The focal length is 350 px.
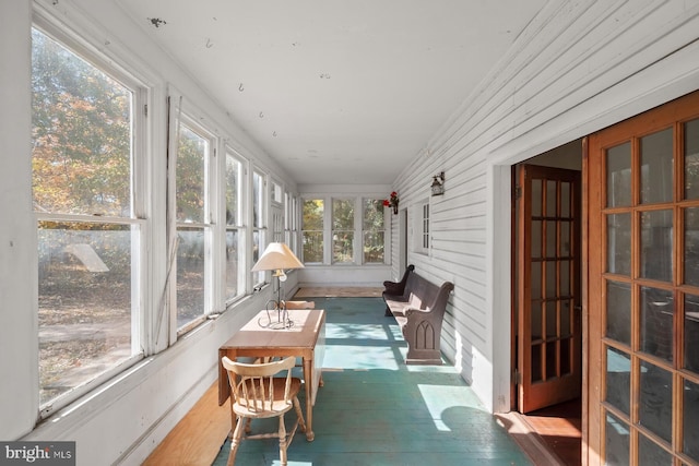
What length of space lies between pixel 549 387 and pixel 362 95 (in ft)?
10.2

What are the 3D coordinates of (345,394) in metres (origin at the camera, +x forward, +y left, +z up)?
(3.21, 0.04, -1.49)

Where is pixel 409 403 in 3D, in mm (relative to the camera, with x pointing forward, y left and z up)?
(3053, -524, -1499)

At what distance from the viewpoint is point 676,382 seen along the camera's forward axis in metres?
1.42

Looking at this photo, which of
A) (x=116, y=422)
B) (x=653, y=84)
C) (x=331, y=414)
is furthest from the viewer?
(x=331, y=414)

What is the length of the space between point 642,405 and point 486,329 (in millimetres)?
1386

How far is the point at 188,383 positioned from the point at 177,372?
259 millimetres

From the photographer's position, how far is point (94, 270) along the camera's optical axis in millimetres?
1919

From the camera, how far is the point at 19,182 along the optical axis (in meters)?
1.42

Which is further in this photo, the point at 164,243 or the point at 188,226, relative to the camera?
the point at 188,226

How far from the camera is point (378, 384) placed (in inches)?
135

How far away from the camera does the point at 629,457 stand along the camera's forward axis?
1670mm

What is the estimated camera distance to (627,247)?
171 cm

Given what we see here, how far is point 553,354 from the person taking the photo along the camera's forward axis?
9.64ft

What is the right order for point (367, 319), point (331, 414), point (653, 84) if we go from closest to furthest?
point (653, 84) < point (331, 414) < point (367, 319)

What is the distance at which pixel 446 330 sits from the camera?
170 inches

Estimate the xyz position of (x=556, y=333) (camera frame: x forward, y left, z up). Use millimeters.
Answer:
(2918, -1741, -845)

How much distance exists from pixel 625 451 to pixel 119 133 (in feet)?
10.8

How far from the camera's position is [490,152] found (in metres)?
2.93

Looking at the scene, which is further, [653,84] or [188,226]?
[188,226]

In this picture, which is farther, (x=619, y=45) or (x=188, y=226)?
(x=188, y=226)

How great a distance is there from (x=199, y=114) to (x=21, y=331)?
2.25 metres

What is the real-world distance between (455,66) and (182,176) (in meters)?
2.43
